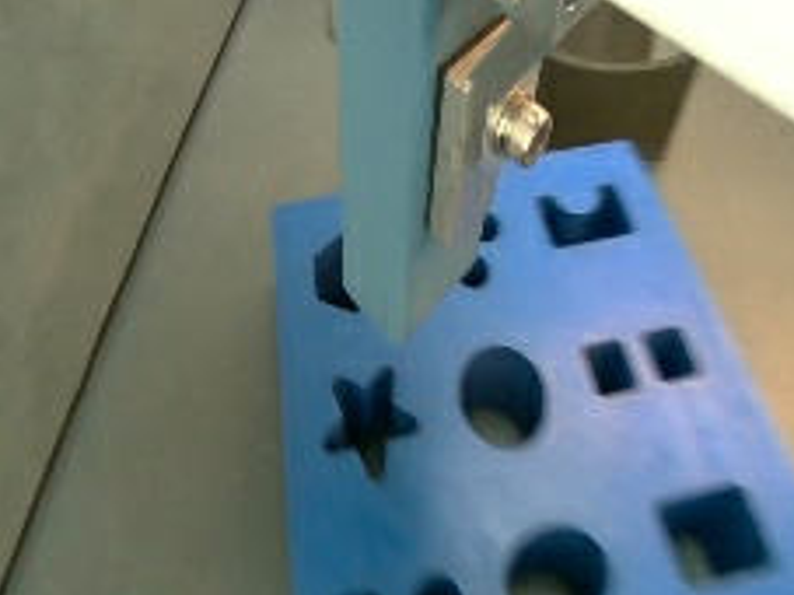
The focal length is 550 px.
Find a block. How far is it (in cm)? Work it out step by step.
Position in the image: (568, 495)
Edges: (284, 450), (770, 426)
Size in pixels = √((770 - 284)² + (450 - 426)²) = 487 px
True size ≈ 22.8 cm
Depth = focal length × true size / size in pixels = 550 × 22.8 / 487 = 25.7 cm
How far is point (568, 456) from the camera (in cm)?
25.1
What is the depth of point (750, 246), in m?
0.369
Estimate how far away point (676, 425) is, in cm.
25.7
